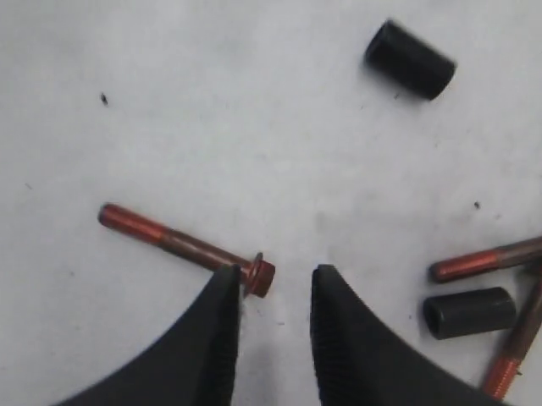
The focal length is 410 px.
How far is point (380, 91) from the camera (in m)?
0.18
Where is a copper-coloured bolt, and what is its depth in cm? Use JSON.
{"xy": [177, 241], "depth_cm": 17.3}
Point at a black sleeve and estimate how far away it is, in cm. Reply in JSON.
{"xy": [411, 58], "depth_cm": 16.5}
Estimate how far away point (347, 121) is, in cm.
18.2
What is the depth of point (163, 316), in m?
0.18
